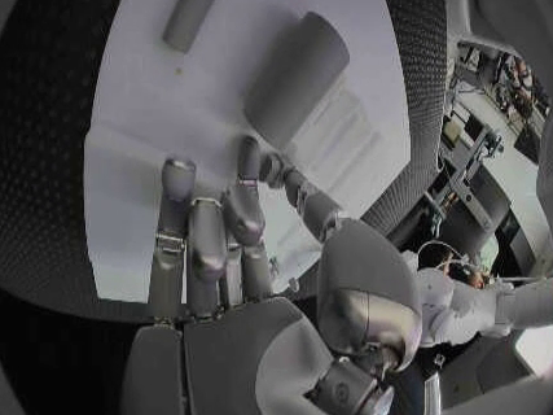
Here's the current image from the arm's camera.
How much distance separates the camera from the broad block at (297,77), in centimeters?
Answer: 7.5 cm
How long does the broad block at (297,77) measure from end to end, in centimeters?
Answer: 5.7 cm
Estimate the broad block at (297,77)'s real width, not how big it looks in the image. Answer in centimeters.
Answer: 3.2 cm
